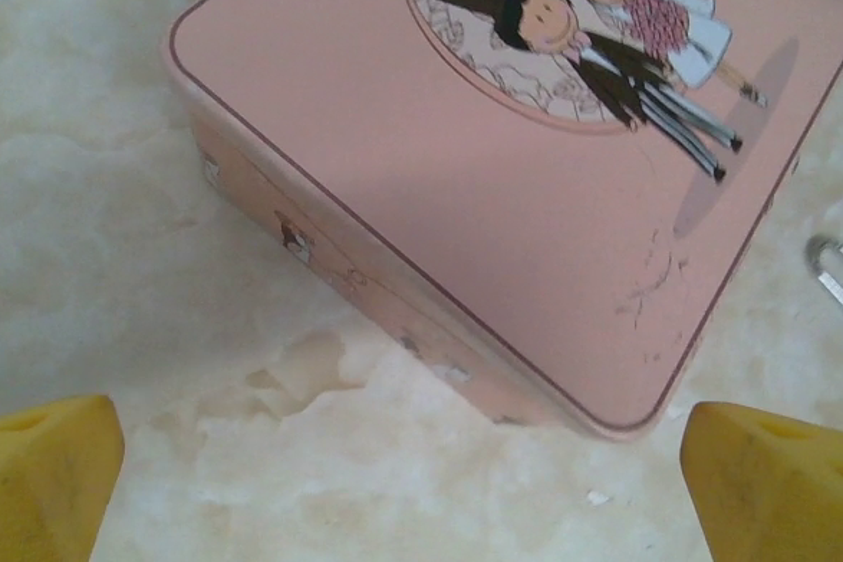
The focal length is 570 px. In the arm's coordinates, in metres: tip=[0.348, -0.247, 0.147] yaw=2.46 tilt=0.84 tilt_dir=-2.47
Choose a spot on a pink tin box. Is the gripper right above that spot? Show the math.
Pink tin box: pixel (516, 102)
Spot straight below the gripper: (320, 431)
Gap right in the image ≈ 0.047 m
Gap up in the image ≈ 0.096 m
Image right, in the arm's axes = (cos(yaw), sin(yaw)) = (cos(2.46), sin(2.46)) = (-0.777, 0.630)
Image up, in the arm's axes = (-sin(yaw), cos(yaw)) = (-0.630, -0.777)
Move = gap right * image right + gap up * image up = 0.047 * (-0.777, 0.630) + 0.096 * (-0.630, -0.777) = (-0.097, -0.045) m
Goal = tip + move = (0.348, -0.247) + (-0.097, -0.045) = (0.251, -0.292) m
Distance to move = sqrt((-0.097)^2 + (-0.045)^2) = 0.107 m
Lined up (within 0.02 m)? 0.107 >= 0.02, so no
